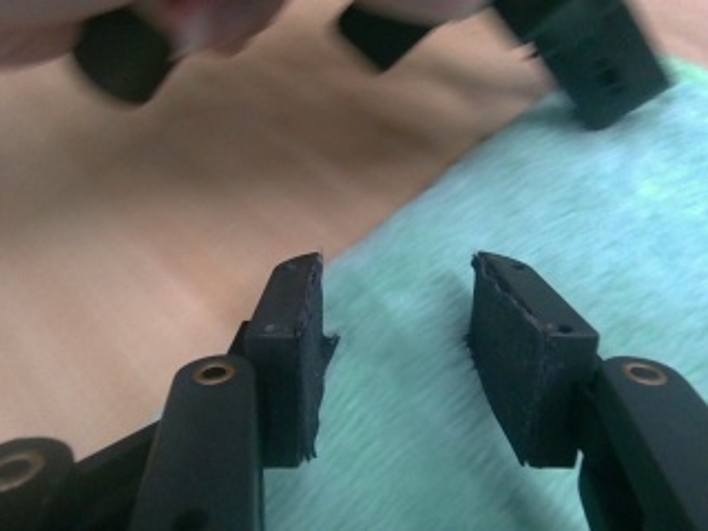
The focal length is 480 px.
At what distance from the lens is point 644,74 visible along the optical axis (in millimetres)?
127

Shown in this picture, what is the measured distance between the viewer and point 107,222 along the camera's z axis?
5.34 inches

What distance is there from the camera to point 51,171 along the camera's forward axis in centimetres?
14.6

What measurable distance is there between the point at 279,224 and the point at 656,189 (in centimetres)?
10.5

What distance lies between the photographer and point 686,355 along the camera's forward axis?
91 mm

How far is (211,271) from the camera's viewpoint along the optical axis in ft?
0.414

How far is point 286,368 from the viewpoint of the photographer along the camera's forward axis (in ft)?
0.233

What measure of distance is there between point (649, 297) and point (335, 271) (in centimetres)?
6.7

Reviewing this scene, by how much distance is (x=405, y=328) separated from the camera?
0.321 ft

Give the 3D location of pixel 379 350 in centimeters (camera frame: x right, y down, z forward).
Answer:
(0.5, 1.7, 9.5)

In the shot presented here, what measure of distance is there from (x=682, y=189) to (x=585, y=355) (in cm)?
9.1

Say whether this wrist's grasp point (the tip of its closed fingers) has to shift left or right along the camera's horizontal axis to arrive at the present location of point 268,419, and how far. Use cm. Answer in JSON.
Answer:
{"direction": "left", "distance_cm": 2.3}

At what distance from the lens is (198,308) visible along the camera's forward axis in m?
0.121

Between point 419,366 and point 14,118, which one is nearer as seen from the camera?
point 419,366

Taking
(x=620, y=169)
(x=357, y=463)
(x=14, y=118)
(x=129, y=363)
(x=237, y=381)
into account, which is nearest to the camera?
(x=237, y=381)

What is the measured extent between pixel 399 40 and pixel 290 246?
0.072m

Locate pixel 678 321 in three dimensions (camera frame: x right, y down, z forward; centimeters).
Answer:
(6.5, 1.1, 9.5)

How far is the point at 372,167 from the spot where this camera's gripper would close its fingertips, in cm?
4.7

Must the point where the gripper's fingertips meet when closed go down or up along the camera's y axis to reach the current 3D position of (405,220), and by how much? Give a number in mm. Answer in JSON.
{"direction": "up", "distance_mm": 19}

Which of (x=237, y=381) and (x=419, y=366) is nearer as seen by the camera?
(x=237, y=381)

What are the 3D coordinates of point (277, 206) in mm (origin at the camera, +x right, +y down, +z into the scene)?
(-21, -16, 136)

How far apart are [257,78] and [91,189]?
0.065 metres

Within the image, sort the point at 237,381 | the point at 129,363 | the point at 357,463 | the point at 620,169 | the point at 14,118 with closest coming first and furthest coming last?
the point at 237,381, the point at 357,463, the point at 129,363, the point at 620,169, the point at 14,118

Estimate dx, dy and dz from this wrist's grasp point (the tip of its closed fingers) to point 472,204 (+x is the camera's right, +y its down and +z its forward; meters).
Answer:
(0.023, -0.023, 0.020)

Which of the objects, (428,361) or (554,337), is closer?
(554,337)

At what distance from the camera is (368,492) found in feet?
0.292

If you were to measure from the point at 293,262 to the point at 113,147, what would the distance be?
0.090 metres
